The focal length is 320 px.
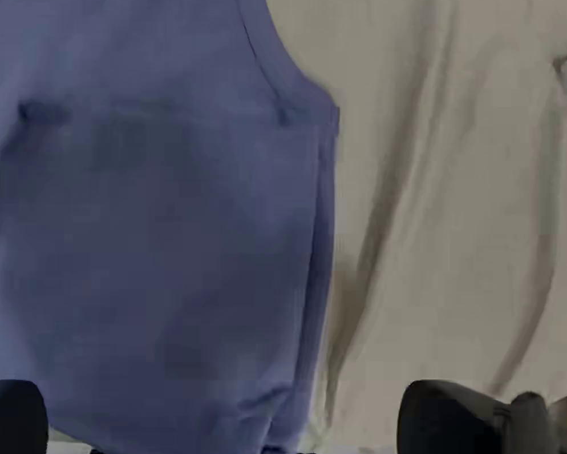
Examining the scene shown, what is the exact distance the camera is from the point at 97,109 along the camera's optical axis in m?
0.18

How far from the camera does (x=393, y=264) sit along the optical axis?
0.454 ft

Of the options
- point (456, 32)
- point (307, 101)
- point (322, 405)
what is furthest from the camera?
point (456, 32)

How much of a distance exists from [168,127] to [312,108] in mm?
79

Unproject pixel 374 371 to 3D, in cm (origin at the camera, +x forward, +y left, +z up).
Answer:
(12.9, -4.1, -6.1)

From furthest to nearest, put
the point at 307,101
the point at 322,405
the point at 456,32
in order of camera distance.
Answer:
the point at 456,32, the point at 307,101, the point at 322,405

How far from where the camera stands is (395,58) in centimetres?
17.1

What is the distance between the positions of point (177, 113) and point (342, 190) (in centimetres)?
9.4

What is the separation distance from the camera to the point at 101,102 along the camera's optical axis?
0.18 metres

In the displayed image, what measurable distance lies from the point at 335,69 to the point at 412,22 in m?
0.08

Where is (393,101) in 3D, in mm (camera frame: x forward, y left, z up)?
(162, -61, 66)

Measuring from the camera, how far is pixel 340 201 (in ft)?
0.48

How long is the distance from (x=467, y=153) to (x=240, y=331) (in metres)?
0.15

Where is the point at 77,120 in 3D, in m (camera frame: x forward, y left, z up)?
(0.176, 0.132, 0.072)

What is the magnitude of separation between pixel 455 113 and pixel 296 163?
3.99 inches

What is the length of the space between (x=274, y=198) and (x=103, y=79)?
0.14 m

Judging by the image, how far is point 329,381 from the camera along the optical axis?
0.13 metres

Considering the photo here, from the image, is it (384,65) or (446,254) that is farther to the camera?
(384,65)

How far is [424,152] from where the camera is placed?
15.4cm

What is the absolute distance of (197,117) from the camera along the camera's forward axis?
0.501 ft

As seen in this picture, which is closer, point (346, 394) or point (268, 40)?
point (346, 394)

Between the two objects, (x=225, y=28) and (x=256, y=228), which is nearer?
(x=256, y=228)

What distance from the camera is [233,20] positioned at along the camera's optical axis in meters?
0.17
